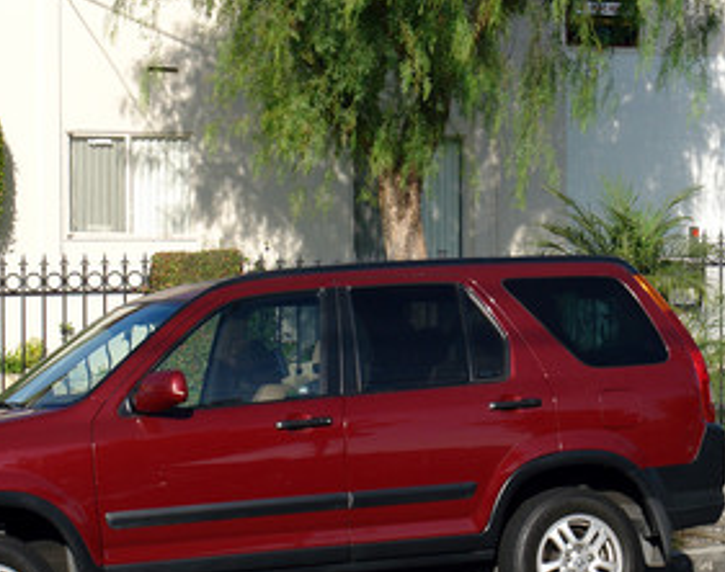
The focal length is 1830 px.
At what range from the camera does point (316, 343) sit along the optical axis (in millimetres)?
8658

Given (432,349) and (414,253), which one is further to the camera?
(414,253)

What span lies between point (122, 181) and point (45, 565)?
13.8 meters

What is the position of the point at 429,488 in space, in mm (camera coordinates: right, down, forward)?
(315, 948, 8626)

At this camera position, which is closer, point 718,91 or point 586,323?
point 586,323

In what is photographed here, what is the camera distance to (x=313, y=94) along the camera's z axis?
1805cm

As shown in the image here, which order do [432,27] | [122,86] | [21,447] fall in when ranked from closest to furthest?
[21,447], [432,27], [122,86]

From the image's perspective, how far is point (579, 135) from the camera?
23.4 m

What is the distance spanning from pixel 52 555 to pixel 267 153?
1208 cm

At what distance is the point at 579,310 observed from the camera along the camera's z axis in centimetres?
917

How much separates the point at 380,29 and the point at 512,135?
555 centimetres

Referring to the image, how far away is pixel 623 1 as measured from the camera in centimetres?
1866

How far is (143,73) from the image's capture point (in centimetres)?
2135

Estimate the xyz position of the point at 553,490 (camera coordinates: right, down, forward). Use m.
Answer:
(0.93, 1.00, 8.99)

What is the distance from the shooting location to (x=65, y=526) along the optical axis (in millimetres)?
8057

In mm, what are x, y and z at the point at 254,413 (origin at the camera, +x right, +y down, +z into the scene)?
(-495, 582, 8397)

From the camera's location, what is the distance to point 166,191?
2172 centimetres

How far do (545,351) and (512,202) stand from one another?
14080 millimetres

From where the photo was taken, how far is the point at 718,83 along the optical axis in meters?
24.0

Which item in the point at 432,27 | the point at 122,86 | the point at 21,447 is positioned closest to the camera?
the point at 21,447

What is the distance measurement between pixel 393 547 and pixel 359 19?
9495 mm

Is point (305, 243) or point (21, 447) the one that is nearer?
point (21, 447)

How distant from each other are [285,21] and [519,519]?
9.61 meters
